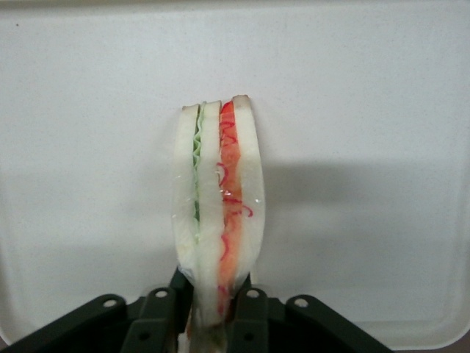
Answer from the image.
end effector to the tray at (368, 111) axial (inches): 1.9
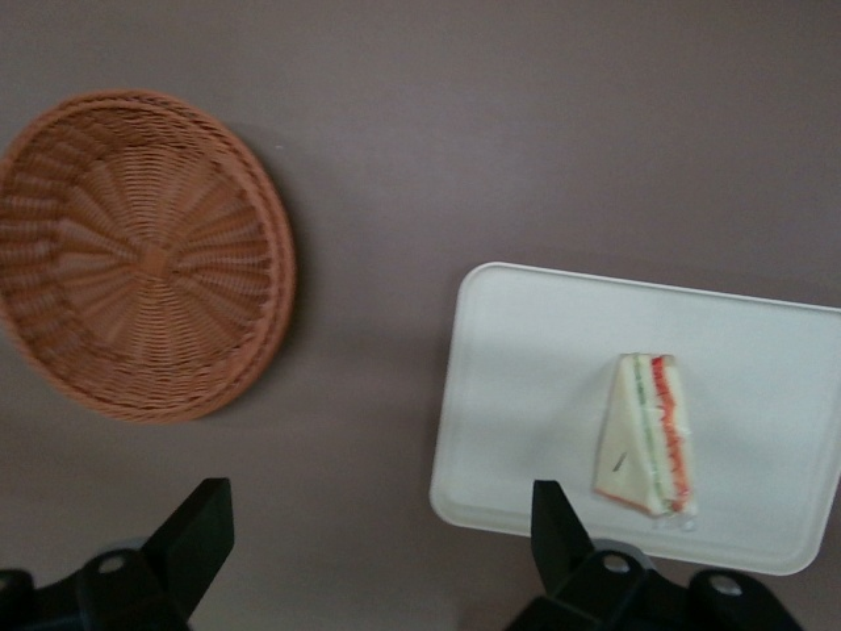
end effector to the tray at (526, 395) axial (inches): 12.6
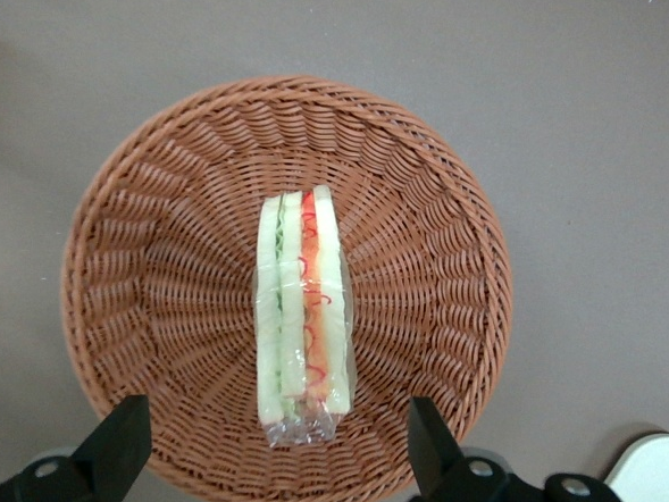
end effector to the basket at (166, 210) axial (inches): 6.7
